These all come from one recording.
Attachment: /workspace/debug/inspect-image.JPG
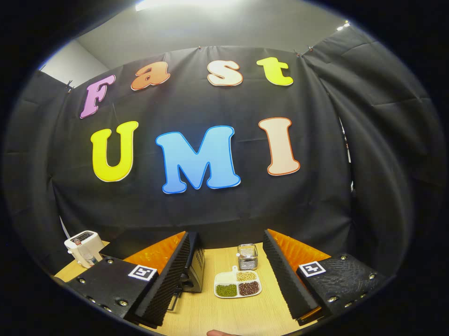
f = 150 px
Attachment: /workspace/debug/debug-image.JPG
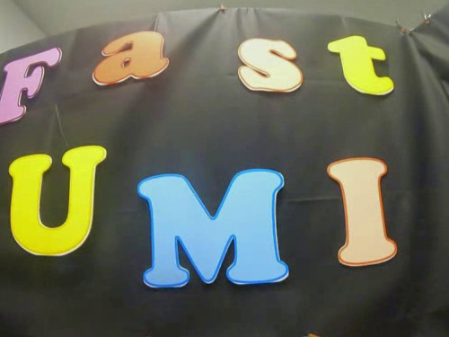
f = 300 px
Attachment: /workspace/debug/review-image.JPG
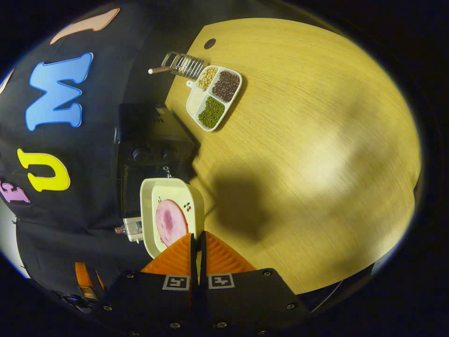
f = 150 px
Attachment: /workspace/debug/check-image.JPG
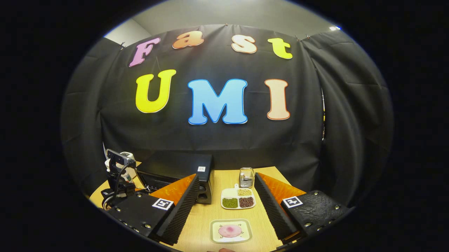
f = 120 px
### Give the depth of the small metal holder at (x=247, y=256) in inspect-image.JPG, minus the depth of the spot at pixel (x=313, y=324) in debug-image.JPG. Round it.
-10 cm

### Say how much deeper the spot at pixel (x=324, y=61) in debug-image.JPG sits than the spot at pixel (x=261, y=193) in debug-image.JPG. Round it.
approximately 11 cm

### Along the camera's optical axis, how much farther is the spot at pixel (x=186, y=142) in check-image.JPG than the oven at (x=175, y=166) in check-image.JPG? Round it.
approximately 23 cm

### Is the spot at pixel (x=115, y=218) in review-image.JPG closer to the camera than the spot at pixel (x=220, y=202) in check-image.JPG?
no

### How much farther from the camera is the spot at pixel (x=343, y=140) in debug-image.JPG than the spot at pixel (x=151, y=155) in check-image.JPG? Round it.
21 cm

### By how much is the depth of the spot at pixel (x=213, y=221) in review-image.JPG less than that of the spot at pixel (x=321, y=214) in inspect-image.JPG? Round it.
32 cm

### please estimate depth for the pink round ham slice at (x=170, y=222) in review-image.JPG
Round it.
approximately 17 cm

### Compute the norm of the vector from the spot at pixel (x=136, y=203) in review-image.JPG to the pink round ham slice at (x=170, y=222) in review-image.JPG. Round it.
approximately 29 cm

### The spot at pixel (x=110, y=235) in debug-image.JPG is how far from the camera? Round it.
approximately 63 cm

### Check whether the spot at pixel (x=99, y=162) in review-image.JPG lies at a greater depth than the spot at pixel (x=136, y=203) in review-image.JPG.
yes

